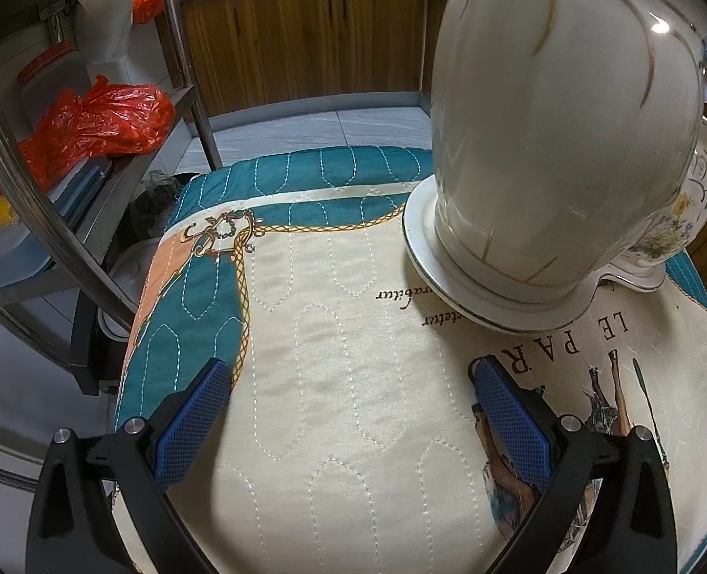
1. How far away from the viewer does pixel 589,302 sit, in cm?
Close to 10.3 cm.
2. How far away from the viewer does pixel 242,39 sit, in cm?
Close to 91.0 cm.
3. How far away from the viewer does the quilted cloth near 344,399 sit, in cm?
Close to 10.8 cm.
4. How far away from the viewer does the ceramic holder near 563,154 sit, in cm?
Close to 5.0 cm.
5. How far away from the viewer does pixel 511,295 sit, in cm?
Close to 10.4 cm.
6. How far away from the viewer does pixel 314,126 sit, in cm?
Close to 124.1 cm.
